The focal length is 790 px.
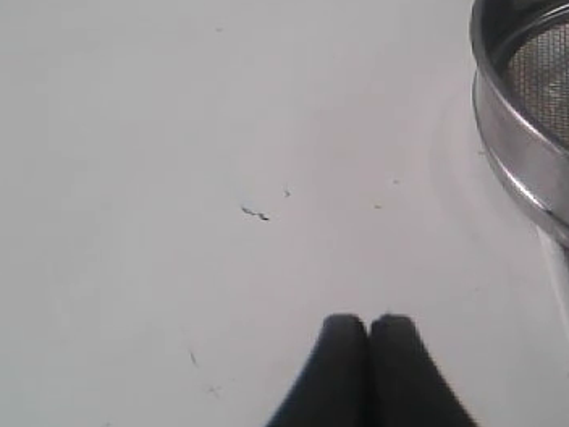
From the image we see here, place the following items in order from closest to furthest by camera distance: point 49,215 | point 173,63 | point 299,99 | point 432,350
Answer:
point 432,350 → point 49,215 → point 299,99 → point 173,63

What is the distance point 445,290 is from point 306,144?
0.332ft

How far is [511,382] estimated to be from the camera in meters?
0.258

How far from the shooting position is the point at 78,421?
271 millimetres

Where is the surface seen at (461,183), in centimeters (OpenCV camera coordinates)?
(7.4, -1.2, 32.5)

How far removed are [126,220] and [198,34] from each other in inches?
5.45

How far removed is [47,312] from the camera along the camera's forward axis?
0.999 ft

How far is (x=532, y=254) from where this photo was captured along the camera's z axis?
0.295 m

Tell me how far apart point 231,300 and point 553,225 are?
0.120m

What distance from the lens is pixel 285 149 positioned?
0.354 m

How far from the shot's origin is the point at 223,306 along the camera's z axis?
0.296 m

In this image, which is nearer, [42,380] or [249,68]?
[42,380]

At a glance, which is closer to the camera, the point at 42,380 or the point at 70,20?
the point at 42,380

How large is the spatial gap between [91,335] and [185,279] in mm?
38

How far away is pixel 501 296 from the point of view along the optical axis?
0.929ft

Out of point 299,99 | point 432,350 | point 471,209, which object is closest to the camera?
point 432,350

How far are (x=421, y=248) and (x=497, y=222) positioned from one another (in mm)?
33

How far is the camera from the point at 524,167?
27.9cm

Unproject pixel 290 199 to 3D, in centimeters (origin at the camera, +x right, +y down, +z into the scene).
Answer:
(0.2, -0.6, 33.1)

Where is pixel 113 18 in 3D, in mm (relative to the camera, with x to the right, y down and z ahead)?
(-95, -109, 451)

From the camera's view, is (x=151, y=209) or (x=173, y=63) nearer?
(x=151, y=209)

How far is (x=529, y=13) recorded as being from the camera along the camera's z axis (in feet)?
1.163

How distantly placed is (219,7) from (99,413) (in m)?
0.253
